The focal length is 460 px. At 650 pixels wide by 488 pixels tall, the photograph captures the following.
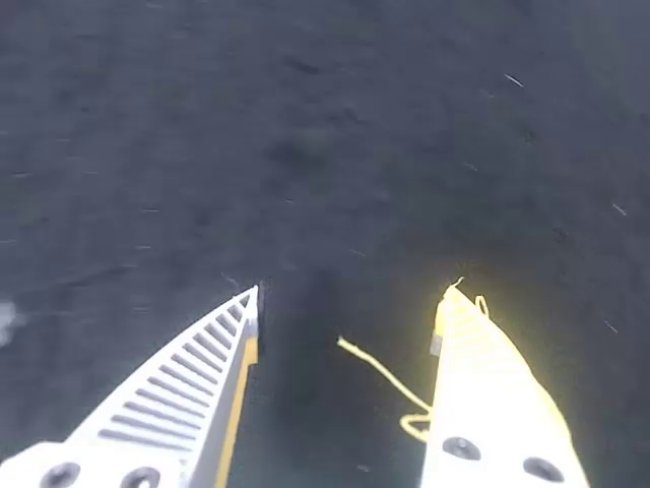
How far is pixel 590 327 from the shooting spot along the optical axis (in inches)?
7.32

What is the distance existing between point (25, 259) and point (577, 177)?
0.221 m

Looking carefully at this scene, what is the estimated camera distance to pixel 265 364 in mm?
163

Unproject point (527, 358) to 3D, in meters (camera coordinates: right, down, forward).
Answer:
(0.083, 0.046, 0.179)

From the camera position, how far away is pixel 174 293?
0.164 metres

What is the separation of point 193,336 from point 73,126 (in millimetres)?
113

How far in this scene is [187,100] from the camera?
181 millimetres

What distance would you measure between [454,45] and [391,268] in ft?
0.354

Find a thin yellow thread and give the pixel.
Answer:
(391, 377)

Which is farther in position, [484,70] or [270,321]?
[484,70]

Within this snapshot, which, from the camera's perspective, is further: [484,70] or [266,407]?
[484,70]

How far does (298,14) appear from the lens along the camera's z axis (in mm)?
198

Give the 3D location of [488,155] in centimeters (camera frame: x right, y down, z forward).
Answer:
(7.5, -3.6, 19.7)

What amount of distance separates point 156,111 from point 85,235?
54mm

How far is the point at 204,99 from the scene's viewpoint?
18.3 cm

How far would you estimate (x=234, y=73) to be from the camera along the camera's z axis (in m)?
0.187

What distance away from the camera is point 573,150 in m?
0.205
